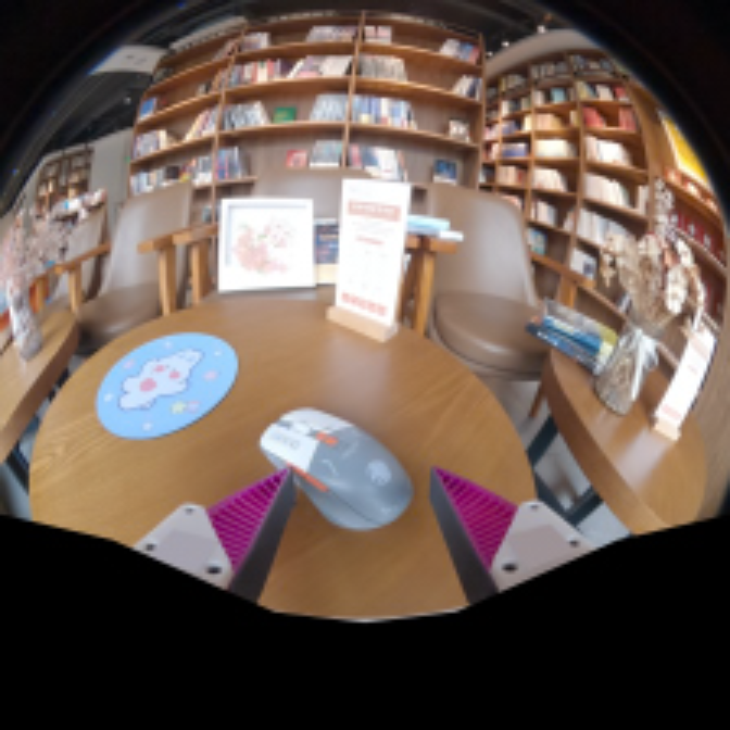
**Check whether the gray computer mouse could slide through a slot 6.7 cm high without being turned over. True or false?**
true

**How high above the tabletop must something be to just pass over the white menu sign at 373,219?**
around 20.2 cm

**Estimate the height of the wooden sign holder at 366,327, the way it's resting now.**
around 1.7 cm

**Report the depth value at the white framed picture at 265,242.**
around 75.0 cm

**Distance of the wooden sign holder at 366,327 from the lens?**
around 40.6 cm

